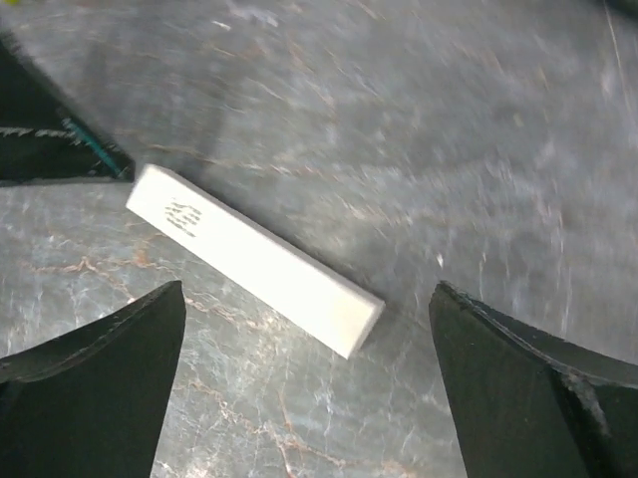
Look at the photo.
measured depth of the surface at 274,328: 24cm
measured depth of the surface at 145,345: 11cm
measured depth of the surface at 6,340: 30cm
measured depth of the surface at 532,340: 9cm
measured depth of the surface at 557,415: 7cm
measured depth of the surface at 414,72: 22cm
